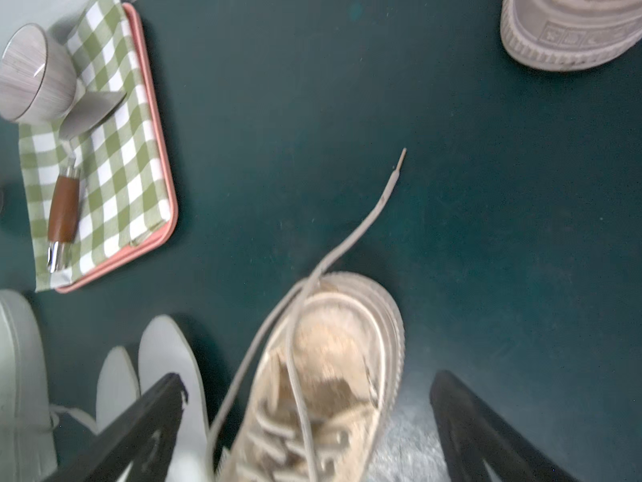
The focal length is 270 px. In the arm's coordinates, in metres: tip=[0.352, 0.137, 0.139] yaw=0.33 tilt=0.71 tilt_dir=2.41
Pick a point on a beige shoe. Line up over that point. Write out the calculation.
Beige shoe: pixel (555, 34)
Where the gripper would land: (346, 346)
Offset right in the image: about 0.121 m
Offset up in the image: about 0.167 m
Image right, in the arm's axes = (cos(yaw), sin(yaw)) = (cos(0.33), sin(0.33)) = (0.946, 0.324)
Image up, in the arm's axes = (-sin(yaw), cos(yaw)) = (-0.324, 0.946)
Move = offset right * image right + offset up * image up = 0.121 * (0.946, 0.324) + 0.167 * (-0.324, 0.946) = (0.060, 0.197) m
New position = tip + move = (0.352, 0.137) + (0.060, 0.197) = (0.412, 0.334) m
Length of the move = sqrt(0.060^2 + 0.197^2) = 0.206 m
Lined up before moving (within 0.02 m)? 0.206 >= 0.02, so no
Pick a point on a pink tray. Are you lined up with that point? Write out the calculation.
Pink tray: pixel (130, 252)
Where the gripper would land: (346, 346)
Offset right in the image: about -0.256 m
Offset up in the image: about 0.063 m
Image right, in the arm's axes = (cos(yaw), sin(yaw)) = (cos(0.33), sin(0.33)) = (0.946, 0.324)
Image up, in the arm's axes = (-sin(yaw), cos(yaw)) = (-0.324, 0.946)
Move = offset right * image right + offset up * image up = -0.256 * (0.946, 0.324) + 0.063 * (-0.324, 0.946) = (-0.263, -0.023) m
New position = tip + move = (0.352, 0.137) + (-0.263, -0.023) = (0.089, 0.114) m
Length of the move = sqrt((-0.263)^2 + (-0.023)^2) = 0.264 m
Lined up (within 0.02 m)? 0.264 >= 0.02, so no
